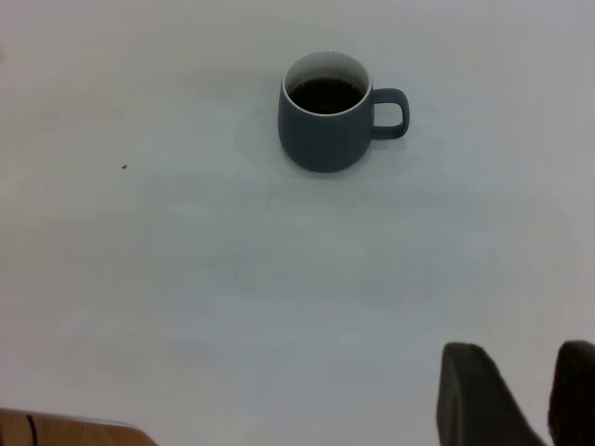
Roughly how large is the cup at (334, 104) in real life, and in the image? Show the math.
Physical size ≈ 11.0 cm
Edge pixels: (305, 54), (363, 154)
Size in the image = sqrt((363 - 305)^2 + (154 - 54)^2) = 116 px
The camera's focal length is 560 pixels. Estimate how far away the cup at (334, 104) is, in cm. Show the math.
Distance from the camera = focal length * physical size / size in the image = 560 * 11.0 / 116 = 53.1 cm
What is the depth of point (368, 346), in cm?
48.0
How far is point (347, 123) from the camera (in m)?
0.507
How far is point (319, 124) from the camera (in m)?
0.499
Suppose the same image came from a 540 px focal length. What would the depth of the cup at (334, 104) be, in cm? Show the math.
Distance from the camera = focal length * physical size / size in the image = 540 * 11.0 / 116 = 51.2 cm
